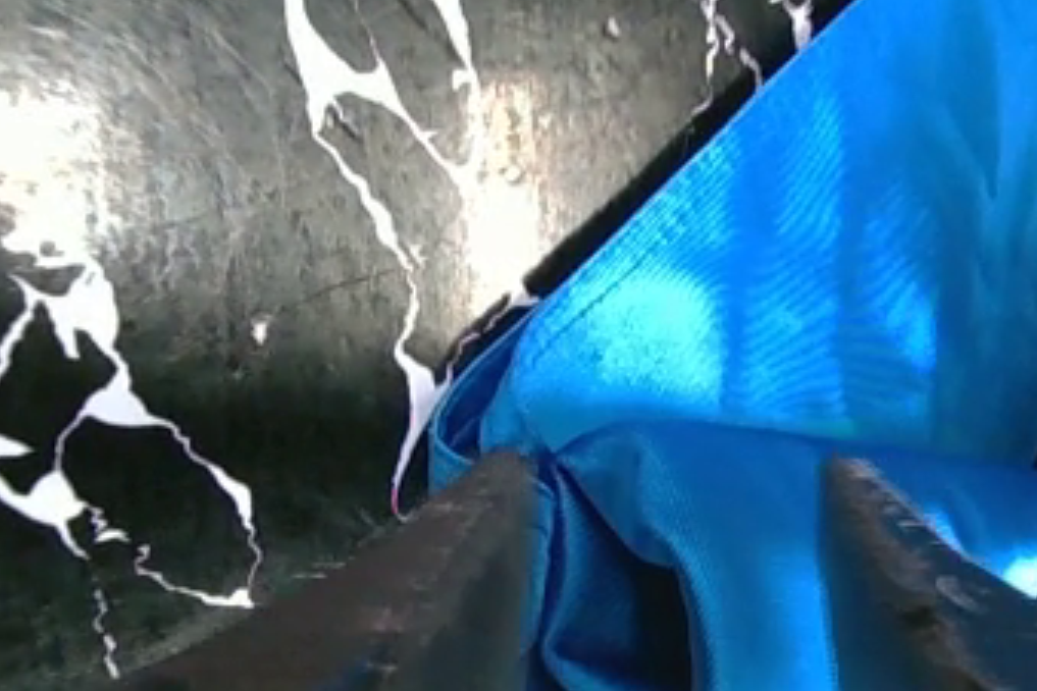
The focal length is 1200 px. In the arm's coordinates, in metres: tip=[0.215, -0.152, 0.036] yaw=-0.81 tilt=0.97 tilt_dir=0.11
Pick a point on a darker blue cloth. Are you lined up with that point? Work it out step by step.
Darker blue cloth: at (870, 270)
Going straight down, the gripper lands at: (633, 468)
Error right in the picture ≈ 0.066 m
Error up in the picture ≈ 0.021 m
Picture right, in the arm's axes = (cos(yaw), sin(yaw)) = (cos(-0.81), sin(-0.81)) = (0.689, -0.724)
Picture up, in the arm's axes = (-sin(yaw), cos(yaw)) = (0.724, 0.689)
Move = error right * picture right + error up * picture up = 0.066 * (0.689, -0.724) + 0.021 * (0.724, 0.689) = (0.061, -0.033) m
New position = tip + move = (0.215, -0.152) + (0.061, -0.033) = (0.276, -0.185) m
Distance to move = sqrt(0.061^2 + (-0.033)^2) = 0.069 m
Lined up (within 0.02 m)? 0.069 >= 0.02, so no
